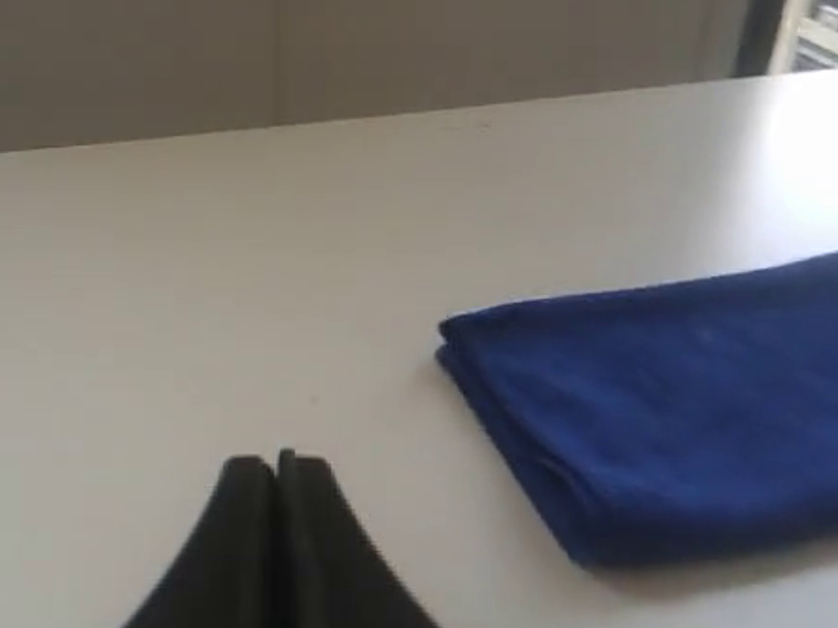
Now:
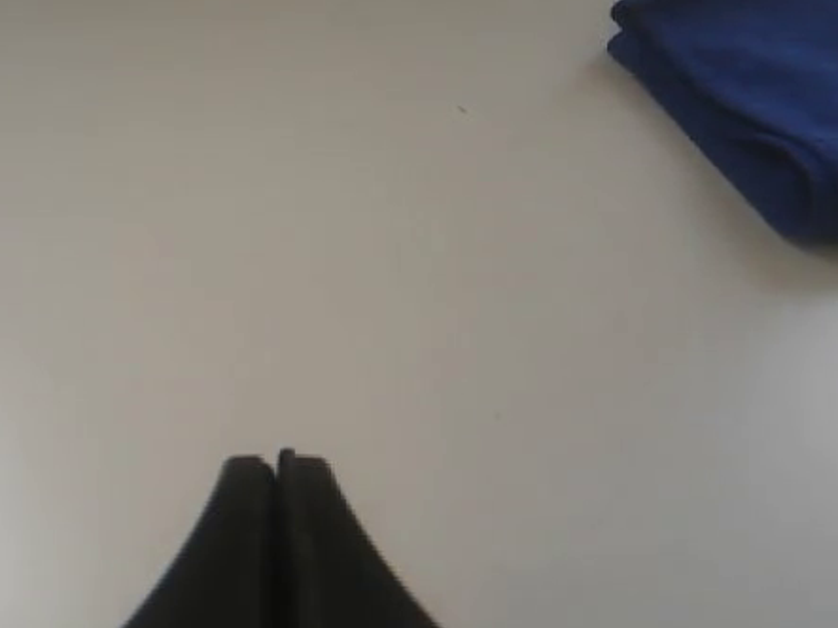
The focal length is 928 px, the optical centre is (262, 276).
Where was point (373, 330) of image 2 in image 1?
hidden
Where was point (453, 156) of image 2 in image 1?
[302, 448]
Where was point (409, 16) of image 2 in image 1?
[273, 303]
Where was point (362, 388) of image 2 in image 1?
out of view
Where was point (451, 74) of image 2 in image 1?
[305, 366]
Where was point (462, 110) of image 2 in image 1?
[313, 403]
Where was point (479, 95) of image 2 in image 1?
[328, 390]
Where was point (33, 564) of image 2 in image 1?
out of view
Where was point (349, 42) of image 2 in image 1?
[218, 324]
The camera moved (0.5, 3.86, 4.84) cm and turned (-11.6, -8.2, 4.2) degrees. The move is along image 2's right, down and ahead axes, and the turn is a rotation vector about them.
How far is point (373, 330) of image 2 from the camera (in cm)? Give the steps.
Match in image 1: hidden, so can't triangulate
Depth ≈ 31.9 cm
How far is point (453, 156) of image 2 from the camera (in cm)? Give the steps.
Match in image 1: (302, 448)
Lens distortion: small
Corrected for the turn = (302, 448) rotated by (11.6, 8.2, -4.2) degrees = (441, 251)
Shift in y = 251 − 156 = 95 px
Pixels from centre = 251 − 276 = -25 px
Depth = (focal length × move down − pixels from centre × move ahead) / shift = (928 × 3.86 − (-25) × 4.84) / 95 = (3582.08 − (-121)) / 95 = 3703.08 / 95 = 39.0 cm
